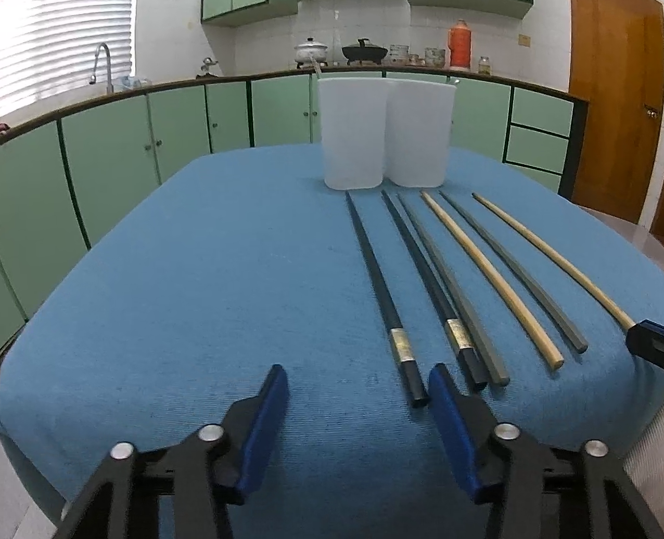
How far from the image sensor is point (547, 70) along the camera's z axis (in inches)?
59.38

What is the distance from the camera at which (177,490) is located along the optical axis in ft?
0.166

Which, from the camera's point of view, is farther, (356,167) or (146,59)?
(146,59)

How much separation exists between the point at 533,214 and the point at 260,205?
28.3 centimetres

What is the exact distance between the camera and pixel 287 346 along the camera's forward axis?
0.145m

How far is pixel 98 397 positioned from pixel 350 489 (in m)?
0.124

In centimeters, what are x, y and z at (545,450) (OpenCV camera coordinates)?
(5.2, 4.5, 5.6)

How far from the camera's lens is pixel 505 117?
1.422m

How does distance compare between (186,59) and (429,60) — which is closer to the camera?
(429,60)

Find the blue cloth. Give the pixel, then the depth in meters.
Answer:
[202,272], 0.202 meters

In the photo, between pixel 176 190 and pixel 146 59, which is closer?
pixel 176 190

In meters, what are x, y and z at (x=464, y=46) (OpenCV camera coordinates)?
(0.699, -1.262, 1.344)

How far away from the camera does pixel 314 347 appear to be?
0.145 meters

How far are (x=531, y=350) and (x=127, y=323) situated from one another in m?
0.224

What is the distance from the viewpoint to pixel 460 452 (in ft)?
0.224

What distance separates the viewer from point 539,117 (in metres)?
1.335

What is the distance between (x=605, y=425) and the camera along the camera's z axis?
93 millimetres

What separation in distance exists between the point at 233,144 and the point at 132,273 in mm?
1972
